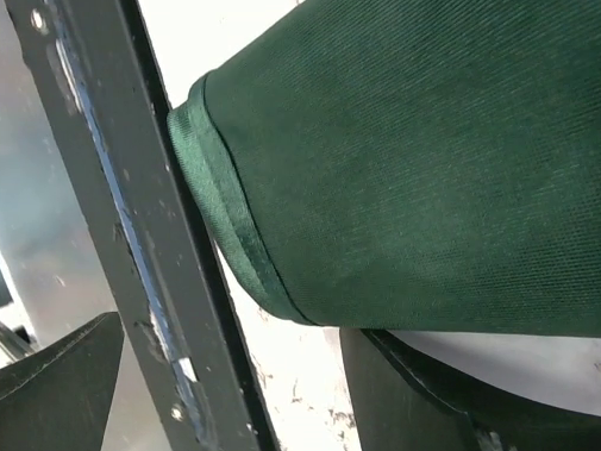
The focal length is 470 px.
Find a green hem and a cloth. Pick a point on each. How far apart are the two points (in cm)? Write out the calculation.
Green hem: pixel (211, 173), depth ≈ 12.8 cm
Cloth: pixel (404, 161), depth ≈ 8.9 cm
Offset in the image plane ≈ 4.0 cm
Depth offset = 12.8 - 8.9 = 3.9 cm
Total distance = √(offset in the image plane² + depth offset²) = √(4.0² + 3.9²) = 5.6 cm
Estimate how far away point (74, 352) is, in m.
0.111
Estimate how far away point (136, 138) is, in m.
0.219
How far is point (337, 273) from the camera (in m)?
0.112
